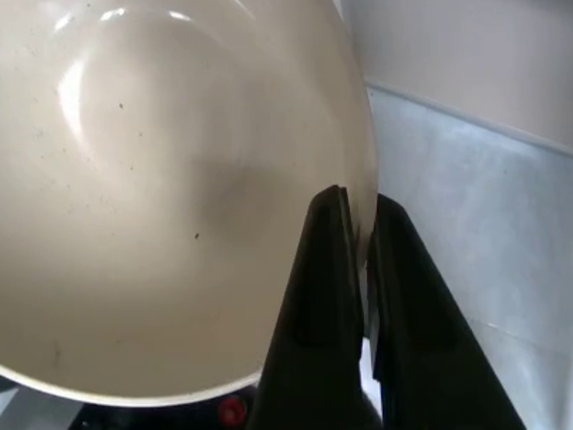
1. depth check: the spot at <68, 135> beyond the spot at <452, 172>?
nope
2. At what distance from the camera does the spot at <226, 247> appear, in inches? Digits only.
7.6
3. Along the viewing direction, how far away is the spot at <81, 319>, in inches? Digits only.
7.2
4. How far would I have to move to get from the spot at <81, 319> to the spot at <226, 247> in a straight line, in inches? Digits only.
2.4
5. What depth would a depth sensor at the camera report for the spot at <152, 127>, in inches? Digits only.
7.9
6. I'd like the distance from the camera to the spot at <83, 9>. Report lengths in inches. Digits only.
7.5
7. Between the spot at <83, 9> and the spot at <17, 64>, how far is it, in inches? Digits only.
1.4
